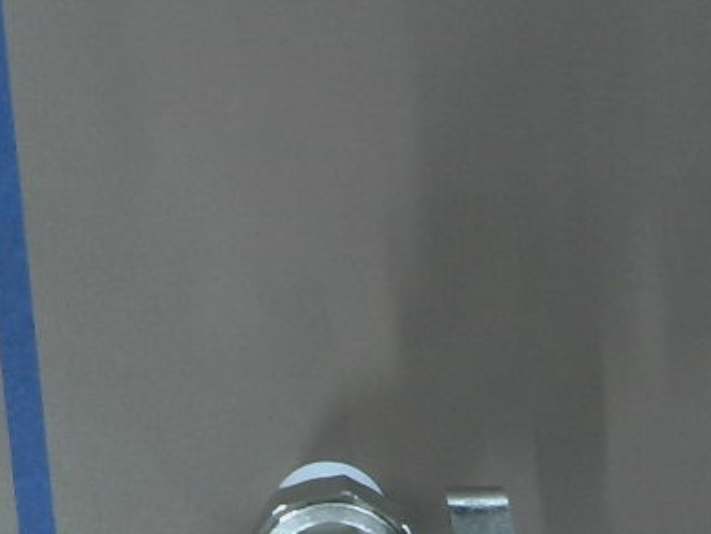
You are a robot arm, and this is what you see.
the surface at (689, 430) distance from the surface at (244, 485): 12 cm
the surface at (209, 299) distance from the surface at (320, 189): 4 cm
the surface at (470, 366) distance from the surface at (298, 97): 8 cm
camera-to-surface at (529, 399) distance: 23 cm
